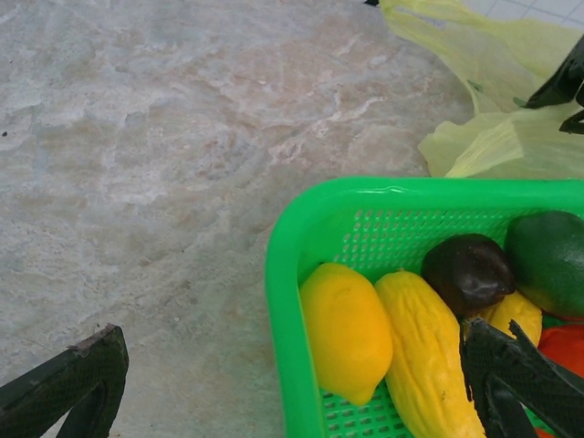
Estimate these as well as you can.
Is a right pan the correct fix for the long yellow fruit seen at (429, 360) being off-centre? Answer in JSON.
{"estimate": "yes"}
Moving sideways at a steady speed, the long yellow fruit seen at (429, 360) would exit the picture slowest by heading which way, right or left? Answer in JSON.
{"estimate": "left"}
